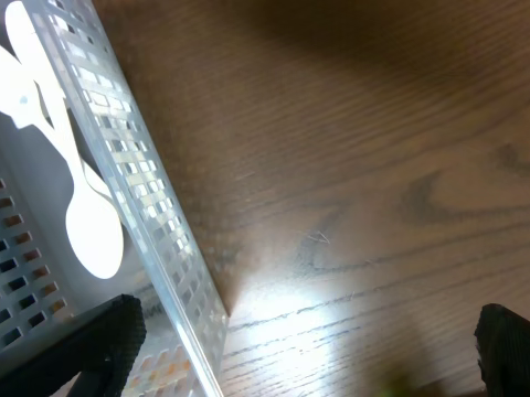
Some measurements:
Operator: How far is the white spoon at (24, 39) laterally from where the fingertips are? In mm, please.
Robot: left 182
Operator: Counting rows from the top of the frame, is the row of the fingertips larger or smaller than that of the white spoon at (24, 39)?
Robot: larger
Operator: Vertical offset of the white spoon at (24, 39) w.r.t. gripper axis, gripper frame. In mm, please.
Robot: up 69
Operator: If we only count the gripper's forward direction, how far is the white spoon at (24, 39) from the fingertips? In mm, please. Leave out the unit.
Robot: 175
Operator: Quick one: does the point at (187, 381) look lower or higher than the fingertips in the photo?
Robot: lower
